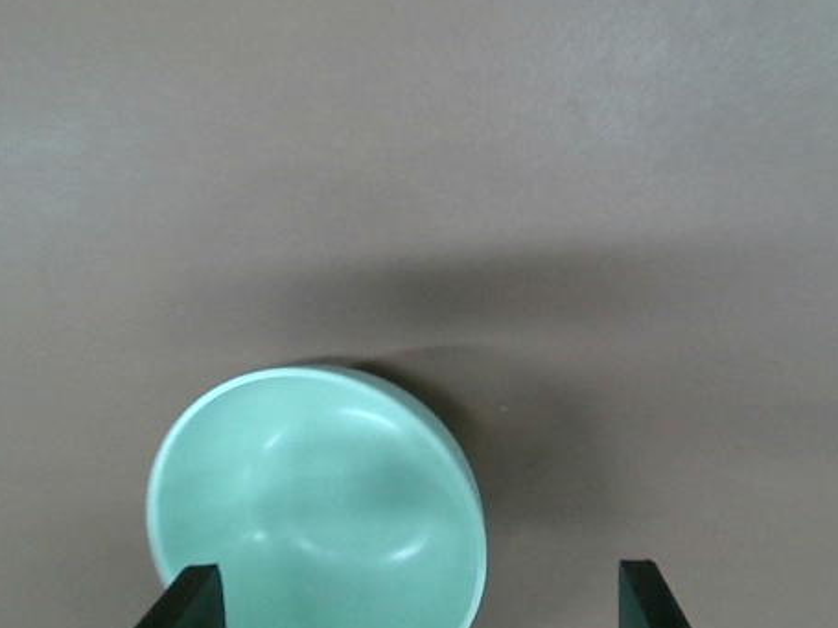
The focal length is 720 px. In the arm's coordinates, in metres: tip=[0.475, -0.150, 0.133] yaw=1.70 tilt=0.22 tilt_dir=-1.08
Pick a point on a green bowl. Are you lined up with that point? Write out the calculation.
Green bowl: pixel (314, 481)
Where the gripper would land: (507, 399)
Error right in the image ≈ -0.085 m
Error up in the image ≈ -0.039 m
Image right, in the arm's axes = (cos(yaw), sin(yaw)) = (cos(1.70), sin(1.70)) = (-0.129, 0.992)
Image up, in the arm's axes = (-sin(yaw), cos(yaw)) = (-0.992, -0.129)
Move = error right × image right + error up × image up = -0.085 × (-0.129, 0.992) + (-0.039) × (-0.992, -0.129) = (0.050, -0.079) m
Goal = tip + move = (0.475, -0.150) + (0.050, -0.079) = (0.525, -0.229) m
Length of the move = √(0.050² + (-0.079)²) = 0.093 m
Lined up (within 0.02 m)? 0.093 ≥ 0.02, so no
